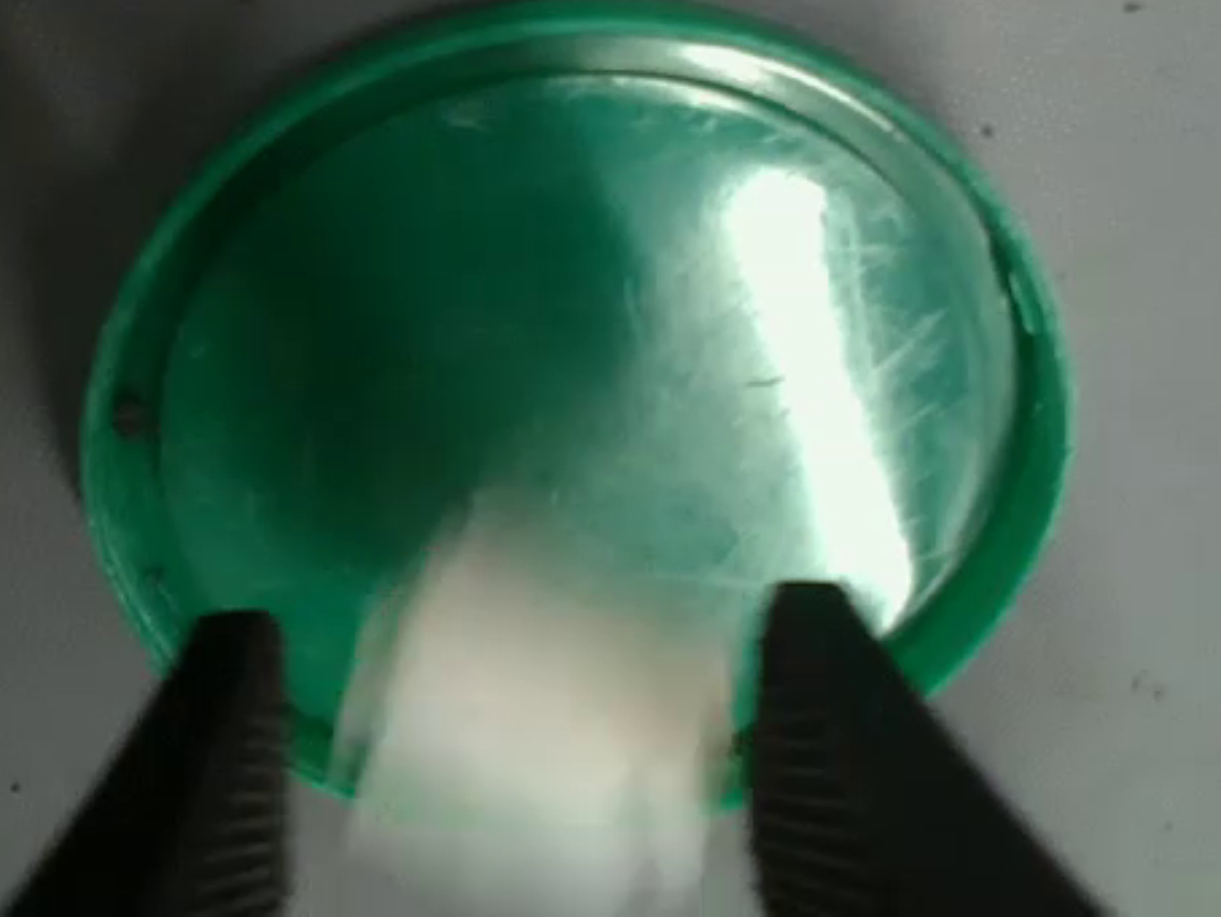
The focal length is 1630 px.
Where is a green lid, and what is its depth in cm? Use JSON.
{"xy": [617, 264], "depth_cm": 13.8}
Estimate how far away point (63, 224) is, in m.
0.14
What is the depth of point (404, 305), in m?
0.14
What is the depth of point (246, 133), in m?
0.13
